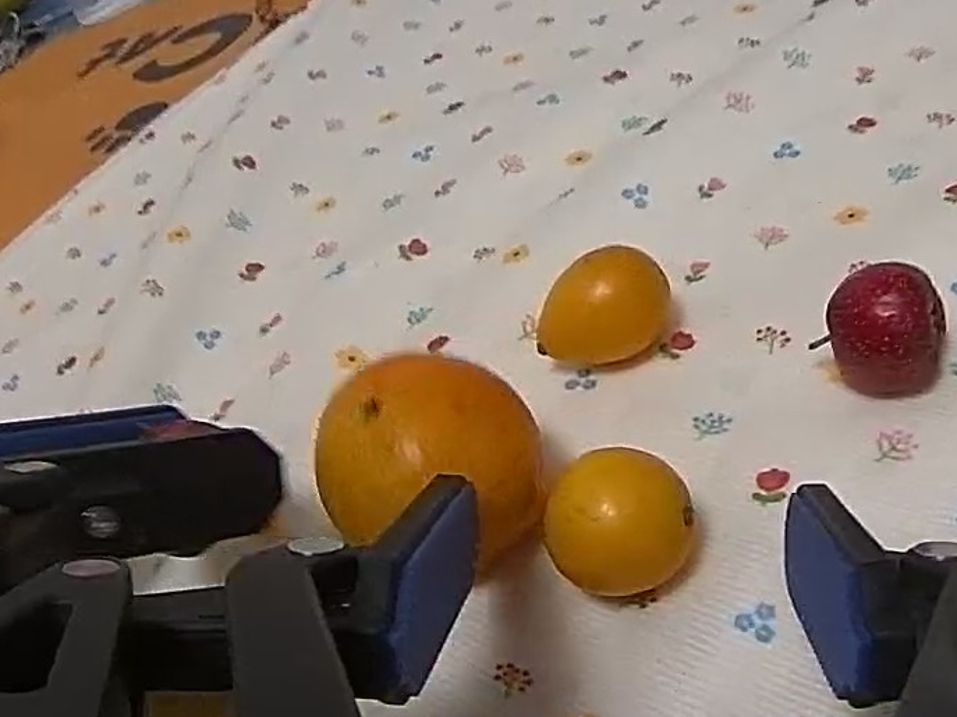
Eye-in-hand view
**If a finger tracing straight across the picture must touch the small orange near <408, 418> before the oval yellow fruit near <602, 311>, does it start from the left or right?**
left

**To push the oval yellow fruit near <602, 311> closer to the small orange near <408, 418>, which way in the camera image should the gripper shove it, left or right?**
left

